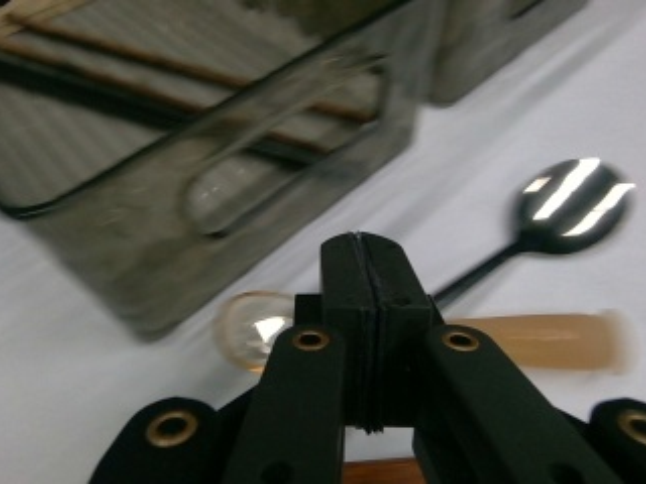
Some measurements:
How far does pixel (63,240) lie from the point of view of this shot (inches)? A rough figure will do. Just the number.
4
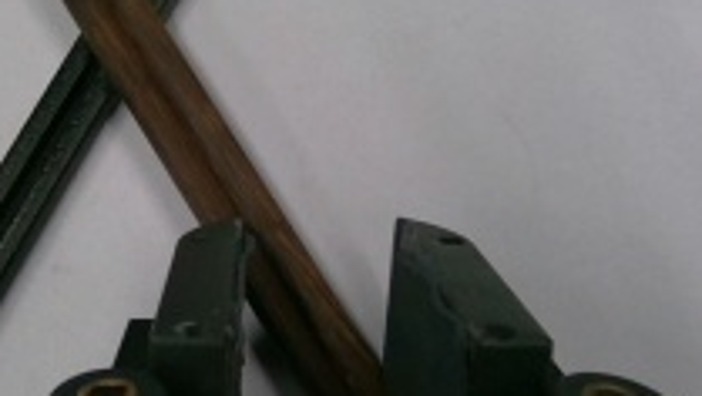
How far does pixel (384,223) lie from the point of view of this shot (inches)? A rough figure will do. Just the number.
5
